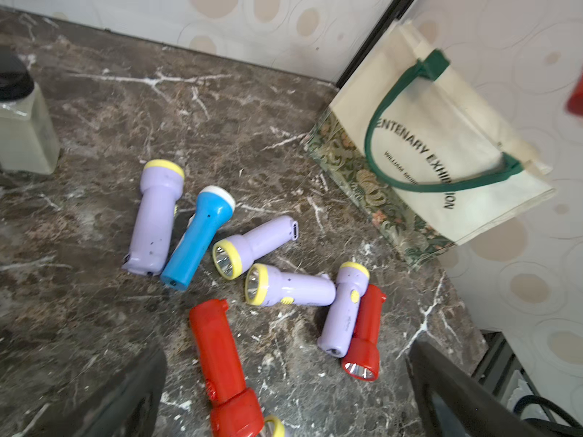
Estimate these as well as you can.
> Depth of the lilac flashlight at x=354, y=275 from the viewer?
354 millimeters
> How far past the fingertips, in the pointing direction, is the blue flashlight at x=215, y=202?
209 millimeters
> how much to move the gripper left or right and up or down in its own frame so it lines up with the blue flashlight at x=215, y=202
Left 85 millimeters / down 30 millimeters
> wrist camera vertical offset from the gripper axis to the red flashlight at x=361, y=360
Down 194 millimeters
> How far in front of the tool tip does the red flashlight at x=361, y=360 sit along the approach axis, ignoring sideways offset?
132 millimeters
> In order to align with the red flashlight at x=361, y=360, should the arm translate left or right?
Right
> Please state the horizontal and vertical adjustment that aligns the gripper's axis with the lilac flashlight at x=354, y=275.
Right 98 millimeters / down 141 millimeters
